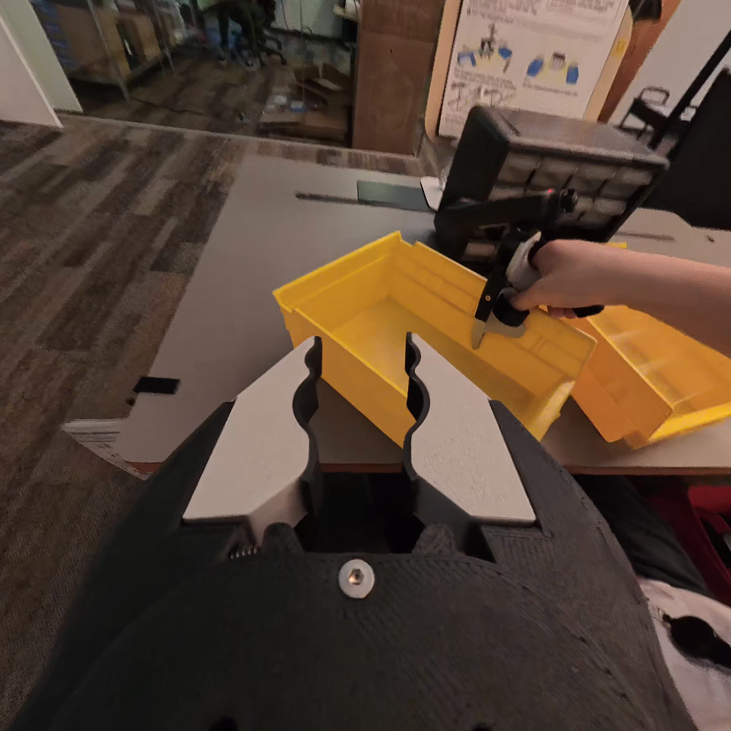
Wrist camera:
[request] When you look at this picture and think about how far things are from the camera, which would you say is nearer, pixel [361, 150] or pixel [91, 153]? Tell me briefly.
[reply] That would be pixel [91, 153].
[request] i need the depth for pixel [83, 146]
Report lengths in m. Tell me briefly.
[reply] Approximately 2.16 metres.
[request] Depth check: which is nearer the camera, pixel [504, 253] or pixel [2, 95]? Tell me briefly.
[reply] Pixel [504, 253], it seems.
[request] Distance from pixel [296, 324] to pixel [71, 54]? Report lengths in m. Tell me briefly.
[reply] About 3.92 metres.
[request] which is deeper pixel [71, 54] or pixel [296, 324]
Tell me briefly.
[reply] The more distant is pixel [71, 54].
[request] Report the point-to-point distance between pixel [361, 150] and pixel [504, 253]. Report lengths in m. Tell me briefly.
[reply] It comes to 2.98 metres.
